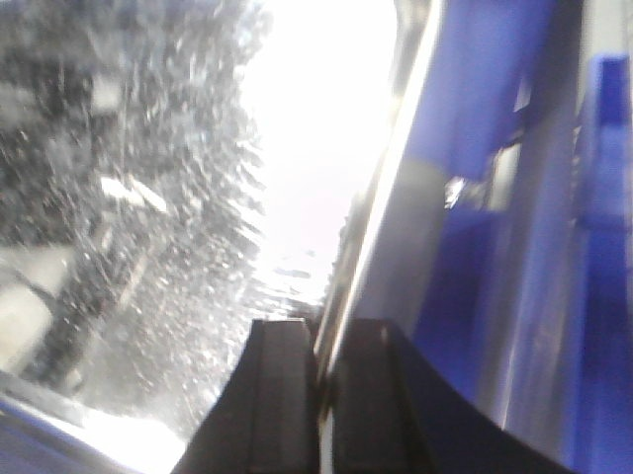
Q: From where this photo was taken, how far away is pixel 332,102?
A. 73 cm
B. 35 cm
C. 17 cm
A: C
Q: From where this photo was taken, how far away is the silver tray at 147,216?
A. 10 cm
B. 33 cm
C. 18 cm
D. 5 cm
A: C
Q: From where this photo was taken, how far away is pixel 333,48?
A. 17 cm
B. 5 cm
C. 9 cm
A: A
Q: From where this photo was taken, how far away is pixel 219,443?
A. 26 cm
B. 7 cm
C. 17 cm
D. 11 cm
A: B
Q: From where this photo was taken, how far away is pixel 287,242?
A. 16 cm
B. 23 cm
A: A
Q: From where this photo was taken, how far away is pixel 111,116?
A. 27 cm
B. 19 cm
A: B
